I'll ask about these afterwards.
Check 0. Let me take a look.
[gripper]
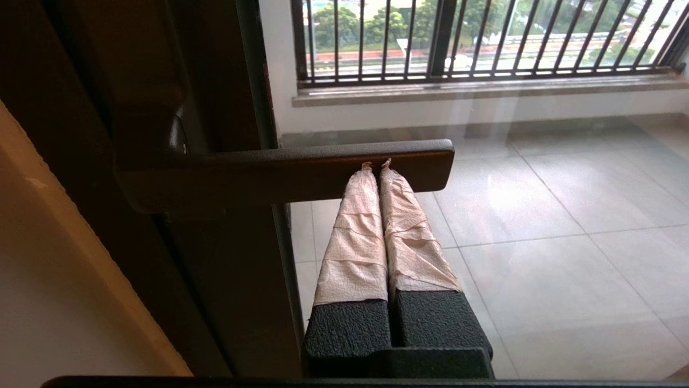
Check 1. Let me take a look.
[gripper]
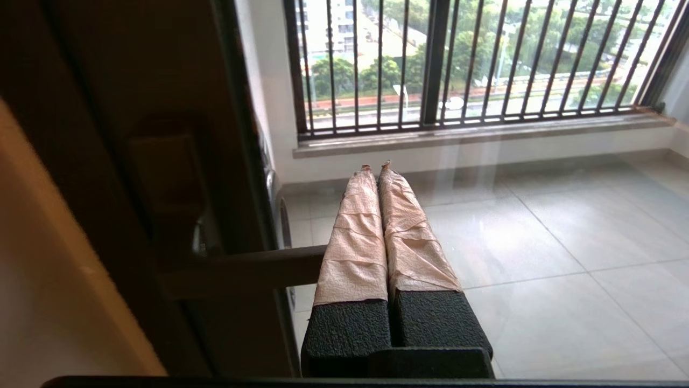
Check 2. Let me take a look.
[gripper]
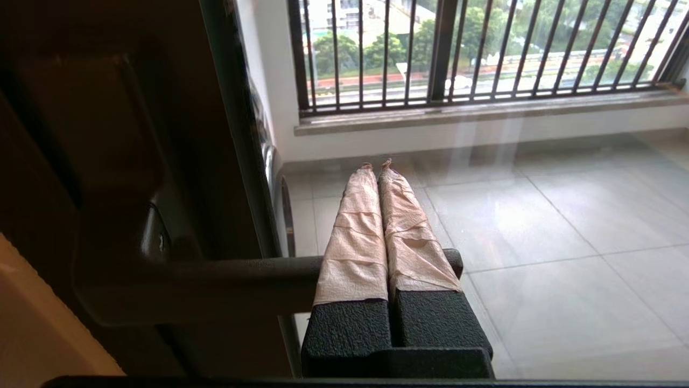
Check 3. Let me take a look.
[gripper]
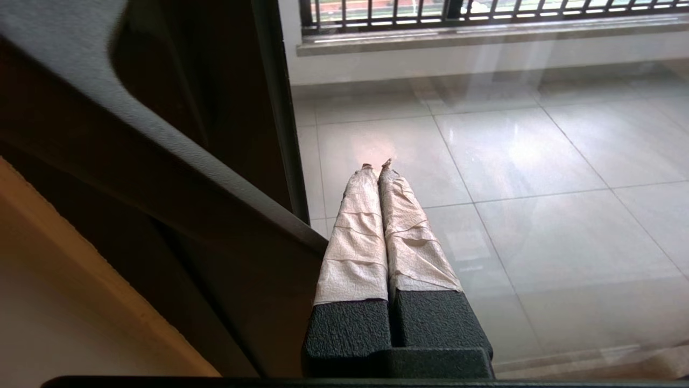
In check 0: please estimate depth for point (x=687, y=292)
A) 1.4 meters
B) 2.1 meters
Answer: A
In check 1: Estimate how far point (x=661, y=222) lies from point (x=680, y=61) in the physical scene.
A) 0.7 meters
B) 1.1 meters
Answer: B
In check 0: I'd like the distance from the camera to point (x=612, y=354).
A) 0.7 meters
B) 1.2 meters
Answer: B
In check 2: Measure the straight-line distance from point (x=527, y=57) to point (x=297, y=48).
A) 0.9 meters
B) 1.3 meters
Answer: B
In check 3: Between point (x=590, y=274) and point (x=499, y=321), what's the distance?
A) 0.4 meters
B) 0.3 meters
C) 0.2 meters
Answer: A
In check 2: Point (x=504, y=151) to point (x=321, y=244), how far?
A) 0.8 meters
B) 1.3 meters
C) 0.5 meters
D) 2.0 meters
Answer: B
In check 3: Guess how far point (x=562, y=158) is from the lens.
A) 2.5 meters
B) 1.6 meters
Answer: B
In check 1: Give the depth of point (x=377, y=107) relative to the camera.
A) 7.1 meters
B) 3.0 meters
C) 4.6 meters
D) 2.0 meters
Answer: D
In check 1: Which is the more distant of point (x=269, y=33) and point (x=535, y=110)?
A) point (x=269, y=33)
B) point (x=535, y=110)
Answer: B
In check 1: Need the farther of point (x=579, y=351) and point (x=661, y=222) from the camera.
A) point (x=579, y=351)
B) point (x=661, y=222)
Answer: B
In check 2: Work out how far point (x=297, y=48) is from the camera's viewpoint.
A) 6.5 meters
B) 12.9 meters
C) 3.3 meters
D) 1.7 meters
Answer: D
